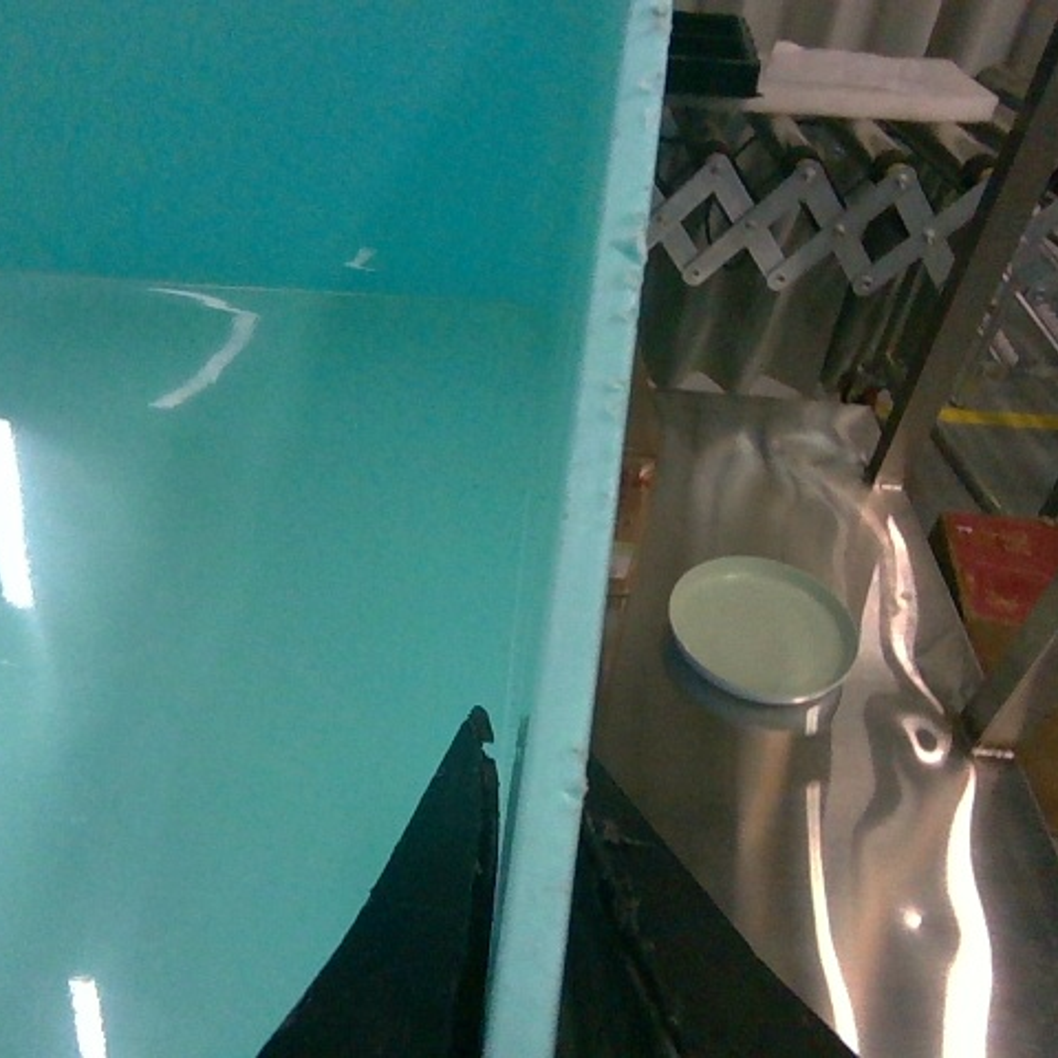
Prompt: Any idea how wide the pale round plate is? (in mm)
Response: 191

